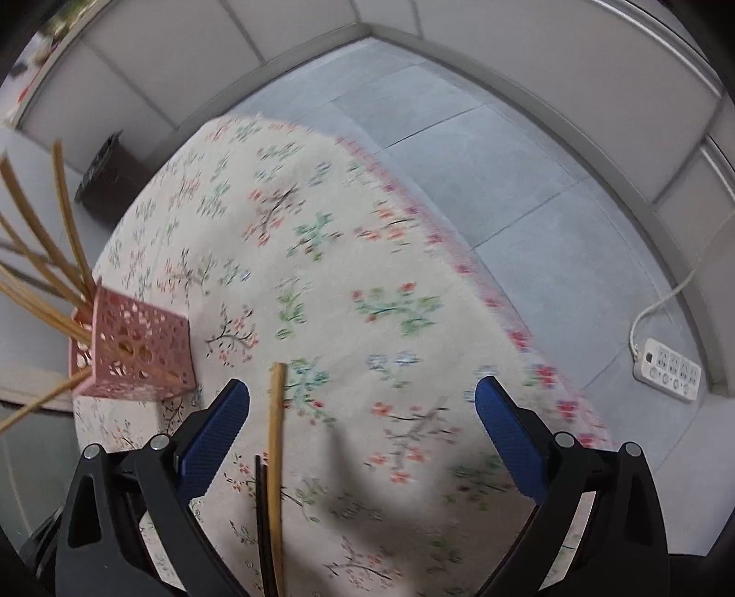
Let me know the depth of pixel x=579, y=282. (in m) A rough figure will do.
The distance between the lens and pixel x=579, y=282 is 0.38 meters.
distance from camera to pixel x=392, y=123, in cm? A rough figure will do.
From the viewpoint of this photo, pixel x=392, y=123 is 57 centimeters away.
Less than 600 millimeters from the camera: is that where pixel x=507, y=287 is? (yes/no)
Yes
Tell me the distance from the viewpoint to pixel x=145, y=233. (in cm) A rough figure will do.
The distance between the lens and pixel x=145, y=233 is 28 centimeters.
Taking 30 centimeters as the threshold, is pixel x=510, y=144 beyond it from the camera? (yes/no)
Yes
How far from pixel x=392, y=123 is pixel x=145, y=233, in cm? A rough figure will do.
The estimated distance from pixel x=392, y=123 to pixel x=145, y=233 is 56 centimeters.
